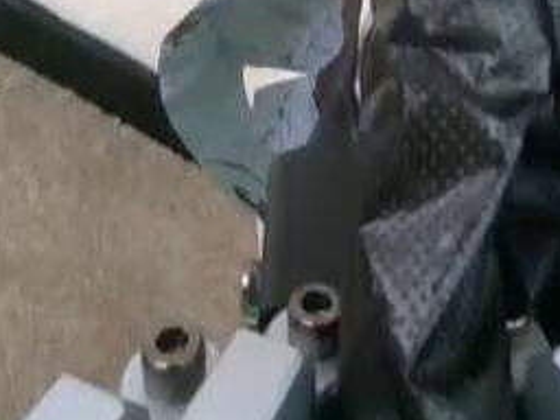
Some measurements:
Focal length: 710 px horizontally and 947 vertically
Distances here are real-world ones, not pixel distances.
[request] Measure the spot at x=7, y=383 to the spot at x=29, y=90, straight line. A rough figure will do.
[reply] I get 18 centimeters.
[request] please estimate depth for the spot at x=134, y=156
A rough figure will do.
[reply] 60 centimeters from the camera.
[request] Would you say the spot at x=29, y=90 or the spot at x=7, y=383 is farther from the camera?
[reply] The spot at x=29, y=90 sits farther back.
